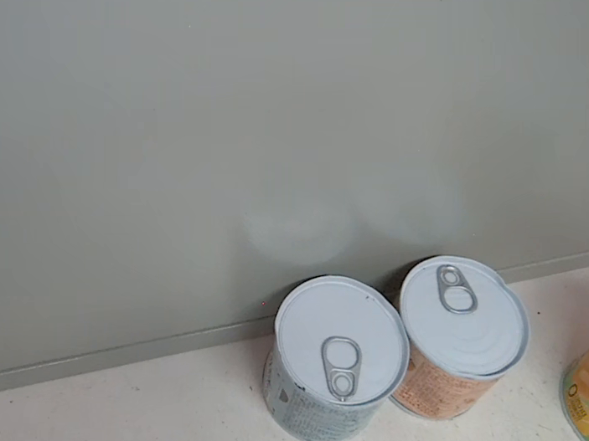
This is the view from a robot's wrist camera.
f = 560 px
In the real world, how wide is the grey can? (in centimetres) A rough figure will do. Reply in plain English. The span of the grey can from edge to edge is 7 cm.
distance from camera to the grey can? (in centimetres) A rough figure will do. Reply in plain English. The depth of the grey can is 31 cm.
